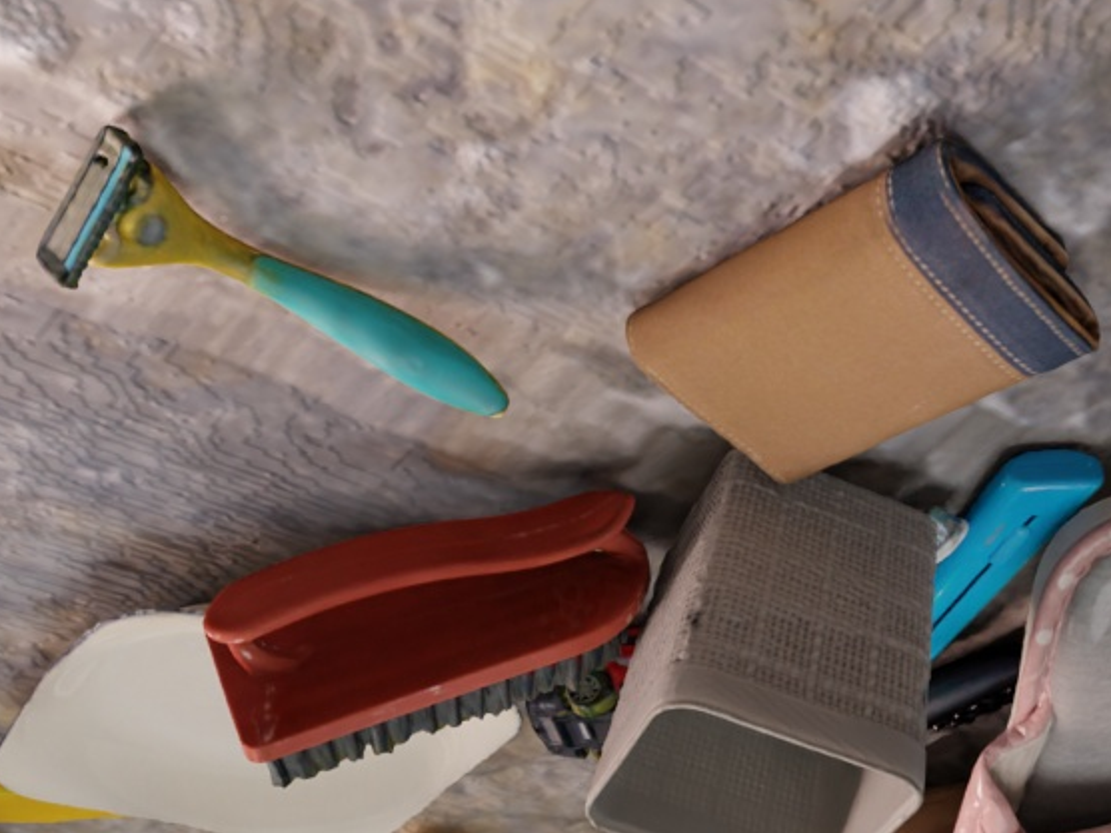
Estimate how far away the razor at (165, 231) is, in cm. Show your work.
Edge pixels: (89, 150), (503, 412)
Actual span across the line of sight ≈ 13.5 cm
Span in pixels = √((503 - 89)² + (412 - 150)²) = 490 px
Focal length ≈ 1830 px
Depth = focal length × actual span / span in pixels = 1830 × 13.5 / 490 = 50.4 cm
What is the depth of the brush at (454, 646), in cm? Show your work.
Edge pixels: (223, 691), (646, 551)
Actual span across the line of sight ≈ 14.6 cm
Span in pixels = √((646 - 223)² + (691 - 551)²) = 446 px
Depth = focal length × actual span / span in pixels = 1830 × 14.6 / 446 = 59.9 cm
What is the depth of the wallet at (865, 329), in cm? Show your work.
Edge pixels: (703, 422), (1044, 222)
Actual span across the line of sight ≈ 11.6 cm
Span in pixels = √((1044 - 703)² + (422 - 222)²) = 395 px
Depth = focal length × actual span / span in pixels = 1830 × 11.6 / 395 = 53.7 cm
